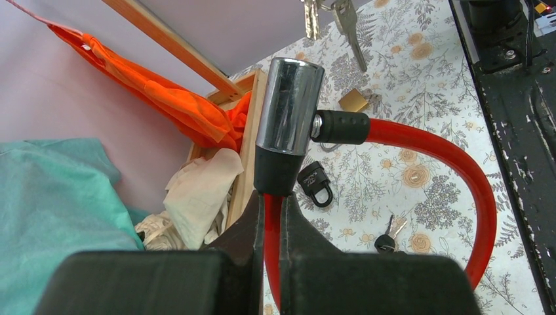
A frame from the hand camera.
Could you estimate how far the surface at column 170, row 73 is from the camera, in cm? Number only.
86.4
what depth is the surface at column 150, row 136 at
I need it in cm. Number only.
77.2
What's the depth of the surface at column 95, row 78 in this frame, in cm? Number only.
69.9
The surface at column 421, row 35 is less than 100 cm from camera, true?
yes
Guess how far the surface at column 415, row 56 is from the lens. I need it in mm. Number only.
545
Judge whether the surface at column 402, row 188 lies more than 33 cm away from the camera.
yes
